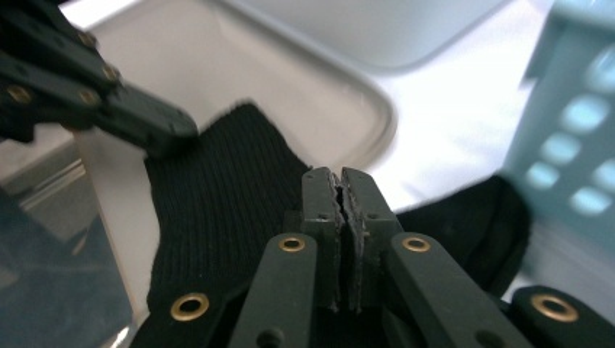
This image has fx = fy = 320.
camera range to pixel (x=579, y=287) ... 10.7 centimeters
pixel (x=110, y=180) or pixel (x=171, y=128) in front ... pixel (x=171, y=128)
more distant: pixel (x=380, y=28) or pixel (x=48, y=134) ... pixel (x=48, y=134)
